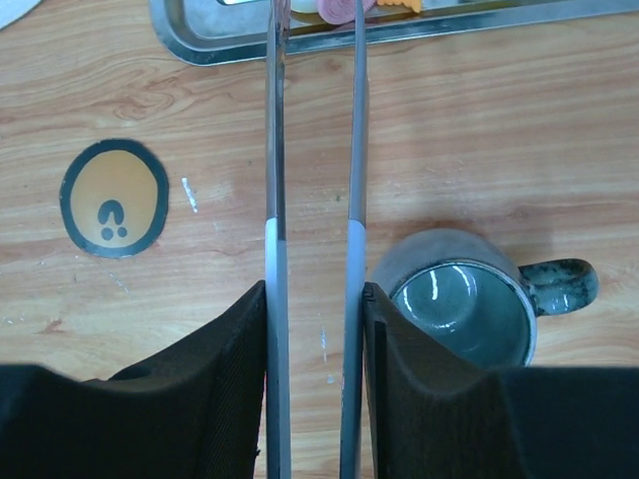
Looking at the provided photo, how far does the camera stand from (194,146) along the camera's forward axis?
1.024 ft

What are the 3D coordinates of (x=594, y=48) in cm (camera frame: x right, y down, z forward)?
(17.5, -12.2, 26.7)

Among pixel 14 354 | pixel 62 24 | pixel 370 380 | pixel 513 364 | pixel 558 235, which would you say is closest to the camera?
pixel 370 380

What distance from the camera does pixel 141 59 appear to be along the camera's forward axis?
308 millimetres

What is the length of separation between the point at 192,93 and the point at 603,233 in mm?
296

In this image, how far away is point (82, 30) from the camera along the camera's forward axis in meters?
0.311

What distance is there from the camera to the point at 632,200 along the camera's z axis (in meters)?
0.277

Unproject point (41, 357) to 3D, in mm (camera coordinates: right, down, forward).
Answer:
(-223, 95, 356)

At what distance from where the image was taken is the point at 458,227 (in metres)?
0.295

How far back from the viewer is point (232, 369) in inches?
3.64

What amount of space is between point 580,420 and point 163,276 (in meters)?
0.329

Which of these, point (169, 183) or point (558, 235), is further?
point (169, 183)

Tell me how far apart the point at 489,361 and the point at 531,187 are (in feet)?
0.390

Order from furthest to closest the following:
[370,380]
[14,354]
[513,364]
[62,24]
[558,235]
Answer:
[14,354] > [62,24] > [558,235] > [513,364] > [370,380]

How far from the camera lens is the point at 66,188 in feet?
1.081

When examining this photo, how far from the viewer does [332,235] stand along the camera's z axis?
30.8 centimetres

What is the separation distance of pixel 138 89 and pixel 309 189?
0.463 ft

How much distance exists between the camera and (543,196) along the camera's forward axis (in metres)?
0.285

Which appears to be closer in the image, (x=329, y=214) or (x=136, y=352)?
(x=329, y=214)

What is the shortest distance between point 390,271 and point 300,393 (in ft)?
0.467

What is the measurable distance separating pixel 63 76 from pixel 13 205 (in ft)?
0.346

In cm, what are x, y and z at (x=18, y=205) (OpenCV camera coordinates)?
(-22.9, -2.6, 33.8)

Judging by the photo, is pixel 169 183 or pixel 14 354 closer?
pixel 169 183
